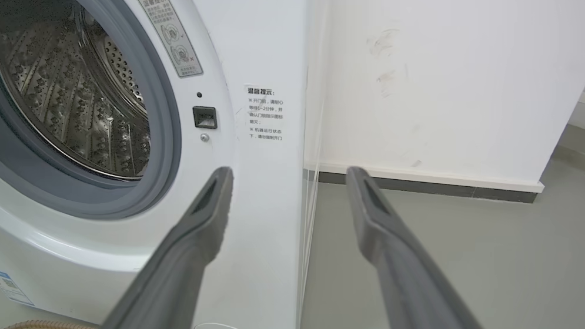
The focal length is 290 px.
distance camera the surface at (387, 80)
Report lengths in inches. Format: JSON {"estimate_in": 31.6}
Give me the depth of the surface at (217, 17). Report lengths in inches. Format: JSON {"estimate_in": 8.3}
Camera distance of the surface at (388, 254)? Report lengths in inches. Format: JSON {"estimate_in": 3.0}
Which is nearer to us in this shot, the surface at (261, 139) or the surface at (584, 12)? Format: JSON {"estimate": "surface at (261, 139)"}
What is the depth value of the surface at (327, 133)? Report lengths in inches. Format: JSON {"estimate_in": 36.3}
